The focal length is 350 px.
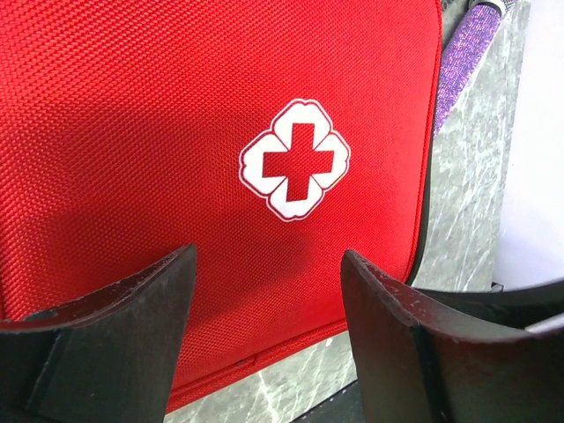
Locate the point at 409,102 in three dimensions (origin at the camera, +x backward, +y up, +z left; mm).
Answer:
(-209, 68, -78)

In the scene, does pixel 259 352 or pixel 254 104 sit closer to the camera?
pixel 254 104

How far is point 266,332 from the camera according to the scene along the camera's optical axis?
0.188 m

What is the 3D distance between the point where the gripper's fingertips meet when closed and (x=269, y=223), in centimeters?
2.2

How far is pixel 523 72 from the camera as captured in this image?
56.7cm

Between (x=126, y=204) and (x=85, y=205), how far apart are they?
13mm

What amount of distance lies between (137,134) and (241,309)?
94mm

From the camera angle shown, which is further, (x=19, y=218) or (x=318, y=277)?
(x=318, y=277)

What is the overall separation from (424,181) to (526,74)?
1.606 feet

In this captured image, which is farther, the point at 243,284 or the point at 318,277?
the point at 318,277

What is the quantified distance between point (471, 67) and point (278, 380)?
390mm

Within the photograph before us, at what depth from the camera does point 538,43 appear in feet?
1.804

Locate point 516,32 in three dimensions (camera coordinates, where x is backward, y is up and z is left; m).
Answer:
(-0.514, 0.273, -0.355)

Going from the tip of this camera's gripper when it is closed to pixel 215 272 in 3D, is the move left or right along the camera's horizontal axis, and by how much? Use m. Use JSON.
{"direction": "left", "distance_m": 0.024}

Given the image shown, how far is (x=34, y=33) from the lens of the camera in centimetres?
10.1

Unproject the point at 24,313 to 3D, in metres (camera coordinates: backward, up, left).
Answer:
(-0.114, -0.033, 0.086)

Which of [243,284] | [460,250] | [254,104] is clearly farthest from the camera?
[460,250]

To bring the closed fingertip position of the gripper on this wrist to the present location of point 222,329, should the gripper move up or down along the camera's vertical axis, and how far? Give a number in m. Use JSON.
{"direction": "down", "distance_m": 0.038}

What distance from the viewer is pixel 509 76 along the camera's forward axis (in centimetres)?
52.5

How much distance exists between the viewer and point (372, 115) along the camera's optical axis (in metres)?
0.191

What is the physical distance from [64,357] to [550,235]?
0.720m

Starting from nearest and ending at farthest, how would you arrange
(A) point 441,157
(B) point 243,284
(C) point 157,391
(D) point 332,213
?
(C) point 157,391 < (B) point 243,284 < (D) point 332,213 < (A) point 441,157

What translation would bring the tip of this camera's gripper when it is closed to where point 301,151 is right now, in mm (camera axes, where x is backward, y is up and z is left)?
(-17, 48, -16)

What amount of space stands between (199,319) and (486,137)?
525 mm

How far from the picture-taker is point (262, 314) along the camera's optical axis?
179 millimetres

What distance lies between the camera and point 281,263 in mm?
178

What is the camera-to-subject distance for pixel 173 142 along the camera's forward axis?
0.430 feet
